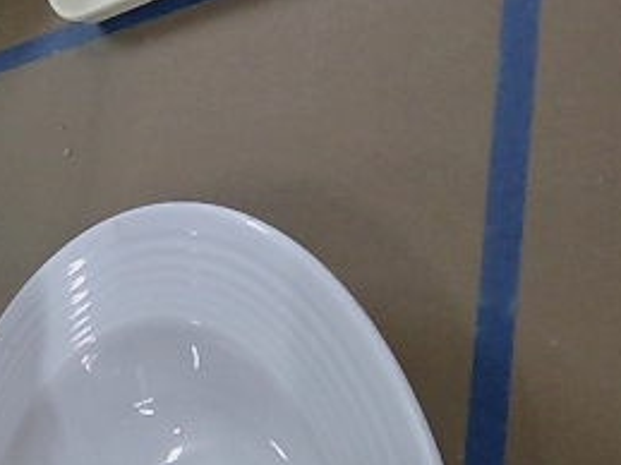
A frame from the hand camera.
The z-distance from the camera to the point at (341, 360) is 0.226 m.
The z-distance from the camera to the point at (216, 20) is 0.338 m.
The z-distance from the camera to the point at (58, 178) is 0.392 m.
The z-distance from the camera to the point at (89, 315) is 0.301 m.
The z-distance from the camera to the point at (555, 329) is 0.232 m.
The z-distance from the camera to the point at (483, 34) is 0.261 m.
